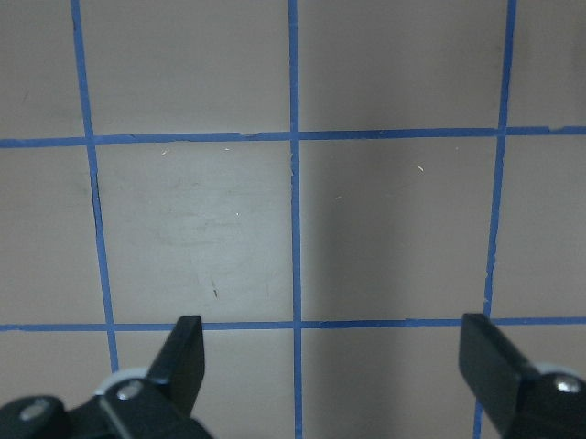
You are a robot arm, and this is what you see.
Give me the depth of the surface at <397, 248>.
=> 524 millimeters.
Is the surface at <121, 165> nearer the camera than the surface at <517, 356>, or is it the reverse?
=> The surface at <517, 356>.
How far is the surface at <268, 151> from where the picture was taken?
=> 501 millimeters.
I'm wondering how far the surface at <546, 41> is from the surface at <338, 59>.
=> 232 millimeters.
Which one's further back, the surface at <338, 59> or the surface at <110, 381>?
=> The surface at <110, 381>.
